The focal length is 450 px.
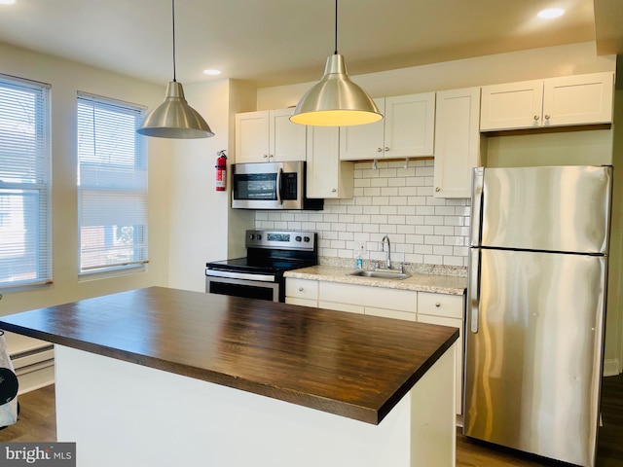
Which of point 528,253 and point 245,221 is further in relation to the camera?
point 245,221

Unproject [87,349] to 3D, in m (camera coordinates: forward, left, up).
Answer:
(1.70, 0.85, -0.44)

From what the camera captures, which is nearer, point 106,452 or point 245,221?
point 106,452

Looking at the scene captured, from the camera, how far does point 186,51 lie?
3.28 meters

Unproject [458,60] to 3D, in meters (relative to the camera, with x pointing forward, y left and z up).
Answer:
(3.44, -1.13, 1.33)

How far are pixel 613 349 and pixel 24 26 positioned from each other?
17.2 ft

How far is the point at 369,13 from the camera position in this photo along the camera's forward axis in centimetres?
261

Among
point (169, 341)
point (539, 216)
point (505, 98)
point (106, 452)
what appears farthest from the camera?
point (505, 98)

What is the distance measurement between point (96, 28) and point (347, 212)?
2.28 m

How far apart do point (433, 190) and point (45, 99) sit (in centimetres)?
306

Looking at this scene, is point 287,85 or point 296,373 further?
point 287,85

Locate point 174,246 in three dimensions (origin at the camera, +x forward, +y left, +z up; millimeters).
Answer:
(4371, 1335, -128)

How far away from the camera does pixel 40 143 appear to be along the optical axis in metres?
3.41

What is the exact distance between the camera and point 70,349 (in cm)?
218

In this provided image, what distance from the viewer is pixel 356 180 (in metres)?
3.86

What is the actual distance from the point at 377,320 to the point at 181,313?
0.94 metres

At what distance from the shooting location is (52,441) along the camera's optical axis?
2.65 meters

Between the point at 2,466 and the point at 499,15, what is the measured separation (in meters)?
3.70

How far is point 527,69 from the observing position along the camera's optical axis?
323 centimetres

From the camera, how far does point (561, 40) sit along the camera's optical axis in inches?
118

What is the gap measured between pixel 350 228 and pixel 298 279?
28.4 inches

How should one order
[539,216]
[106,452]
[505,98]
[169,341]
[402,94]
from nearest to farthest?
[169,341], [106,452], [539,216], [505,98], [402,94]

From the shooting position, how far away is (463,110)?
3102 millimetres
